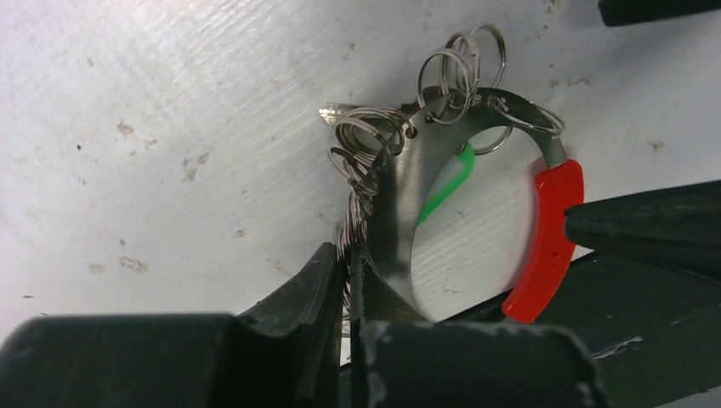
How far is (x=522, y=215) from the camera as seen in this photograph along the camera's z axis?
6.05 inches

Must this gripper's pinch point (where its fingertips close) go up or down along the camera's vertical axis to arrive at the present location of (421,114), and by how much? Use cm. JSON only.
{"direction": "up", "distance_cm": 4.9}

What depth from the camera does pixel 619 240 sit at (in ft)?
0.23

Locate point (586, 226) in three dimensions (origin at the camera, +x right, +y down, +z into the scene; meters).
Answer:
(0.047, 0.004, 0.075)

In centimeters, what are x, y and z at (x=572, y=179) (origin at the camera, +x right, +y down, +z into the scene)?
(8.2, -1.1, 14.1)

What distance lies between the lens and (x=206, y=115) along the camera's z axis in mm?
130

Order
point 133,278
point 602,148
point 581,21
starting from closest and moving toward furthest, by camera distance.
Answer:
point 581,21
point 602,148
point 133,278

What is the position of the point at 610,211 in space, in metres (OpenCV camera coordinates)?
(0.048, 0.001, 0.070)

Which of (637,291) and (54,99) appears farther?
(637,291)

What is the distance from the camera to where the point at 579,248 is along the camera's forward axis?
0.16 meters

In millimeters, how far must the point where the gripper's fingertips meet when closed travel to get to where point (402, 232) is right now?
24

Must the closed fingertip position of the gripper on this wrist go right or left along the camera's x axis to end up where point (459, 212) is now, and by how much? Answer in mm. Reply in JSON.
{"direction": "right", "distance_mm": 47}

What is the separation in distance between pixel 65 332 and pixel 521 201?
151 mm

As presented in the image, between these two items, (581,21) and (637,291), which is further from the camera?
(637,291)

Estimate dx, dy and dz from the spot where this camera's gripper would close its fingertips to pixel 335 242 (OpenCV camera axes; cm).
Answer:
(-0.5, -0.2, 0.8)

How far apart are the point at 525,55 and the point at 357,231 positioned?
0.284 feet

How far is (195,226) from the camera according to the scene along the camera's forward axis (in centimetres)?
15.2

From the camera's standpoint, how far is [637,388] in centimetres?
21.3

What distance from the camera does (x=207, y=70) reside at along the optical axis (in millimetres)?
122

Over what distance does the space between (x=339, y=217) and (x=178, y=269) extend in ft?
0.25

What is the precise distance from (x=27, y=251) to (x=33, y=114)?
6.4 centimetres

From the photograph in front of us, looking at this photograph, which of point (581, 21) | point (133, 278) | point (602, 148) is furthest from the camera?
point (133, 278)

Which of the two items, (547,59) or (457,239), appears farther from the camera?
(457,239)

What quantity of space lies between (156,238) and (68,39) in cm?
7.7

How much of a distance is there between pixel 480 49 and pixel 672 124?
8.1 centimetres

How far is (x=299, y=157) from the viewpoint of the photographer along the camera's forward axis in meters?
0.14

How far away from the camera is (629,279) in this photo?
17.3 cm
